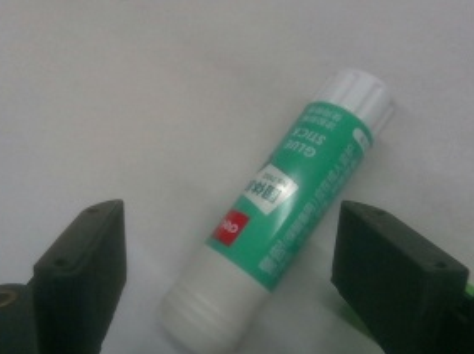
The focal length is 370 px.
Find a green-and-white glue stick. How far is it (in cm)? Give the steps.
Position in the image: (216, 297)
Opposite edges: (184, 345), (367, 74)
Size in the image = √((367 - 184)² + (345 - 74)²) = 327 px
Physical size ≈ 9.6 cm
Depth = focal length × physical size / size in the image = 370 × 9.6 / 327 = 10.9 cm
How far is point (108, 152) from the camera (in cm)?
14.3
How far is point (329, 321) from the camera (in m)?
0.117
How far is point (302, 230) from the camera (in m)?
0.104
